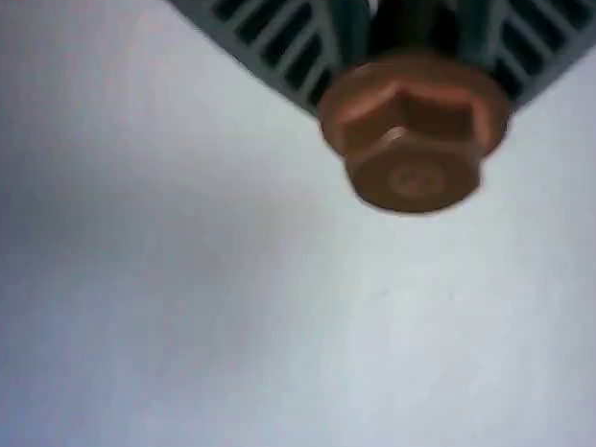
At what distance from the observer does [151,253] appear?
29.1 cm

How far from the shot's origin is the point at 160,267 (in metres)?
0.290

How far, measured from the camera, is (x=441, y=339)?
27.3 centimetres

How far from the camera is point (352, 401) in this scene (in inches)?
10.84

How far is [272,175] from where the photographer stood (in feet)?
0.940

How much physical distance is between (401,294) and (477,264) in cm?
5.1

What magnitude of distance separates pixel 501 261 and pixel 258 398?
0.177 meters

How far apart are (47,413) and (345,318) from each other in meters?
0.209

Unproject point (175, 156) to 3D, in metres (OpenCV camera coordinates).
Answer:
(-0.083, -0.045, 0.293)

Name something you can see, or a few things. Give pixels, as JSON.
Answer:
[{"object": "copper hex-head bolt", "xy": [412, 136]}]

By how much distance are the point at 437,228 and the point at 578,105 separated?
11.7cm

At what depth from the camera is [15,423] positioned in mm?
293

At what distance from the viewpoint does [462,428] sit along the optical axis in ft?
0.883

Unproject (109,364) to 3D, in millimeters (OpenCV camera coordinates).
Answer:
(-125, 94, 290)

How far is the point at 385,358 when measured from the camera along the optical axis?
10.83 inches
